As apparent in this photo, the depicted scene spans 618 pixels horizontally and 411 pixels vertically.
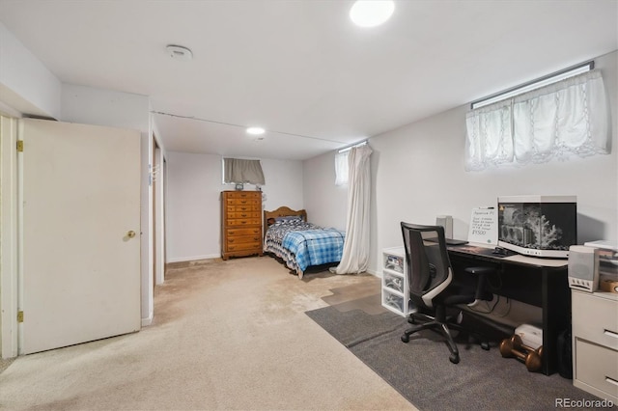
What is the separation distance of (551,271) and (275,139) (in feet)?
12.6

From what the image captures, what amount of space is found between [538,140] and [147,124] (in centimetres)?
370

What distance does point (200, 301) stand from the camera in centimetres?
311

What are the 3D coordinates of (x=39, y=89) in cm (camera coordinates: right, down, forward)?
(-207, -89, 191)

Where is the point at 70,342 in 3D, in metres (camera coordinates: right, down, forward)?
(-2.06, 1.19, 2.15)

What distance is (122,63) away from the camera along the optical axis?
196cm

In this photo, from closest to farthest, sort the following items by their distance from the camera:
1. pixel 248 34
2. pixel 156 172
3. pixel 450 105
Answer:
pixel 248 34 → pixel 450 105 → pixel 156 172

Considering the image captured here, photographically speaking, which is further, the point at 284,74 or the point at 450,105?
the point at 450,105

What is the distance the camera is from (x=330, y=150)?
534 centimetres

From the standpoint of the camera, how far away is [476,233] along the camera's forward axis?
262cm

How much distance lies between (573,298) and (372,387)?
145 centimetres

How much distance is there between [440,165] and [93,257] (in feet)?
12.4

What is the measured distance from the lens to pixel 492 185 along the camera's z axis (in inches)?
102

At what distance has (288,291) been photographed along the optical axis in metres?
3.42

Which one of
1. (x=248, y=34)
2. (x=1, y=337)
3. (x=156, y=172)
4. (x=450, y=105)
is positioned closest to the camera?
(x=248, y=34)

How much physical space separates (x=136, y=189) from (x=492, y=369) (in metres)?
3.32

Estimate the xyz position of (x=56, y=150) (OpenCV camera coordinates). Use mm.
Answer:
(-2130, -460, 2104)

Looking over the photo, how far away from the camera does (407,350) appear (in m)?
2.06

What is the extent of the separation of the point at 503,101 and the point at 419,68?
3.55 ft

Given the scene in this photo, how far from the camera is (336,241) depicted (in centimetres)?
444

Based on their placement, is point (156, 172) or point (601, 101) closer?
point (601, 101)

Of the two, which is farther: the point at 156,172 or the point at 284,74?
the point at 156,172

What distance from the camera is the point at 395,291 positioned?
281 centimetres
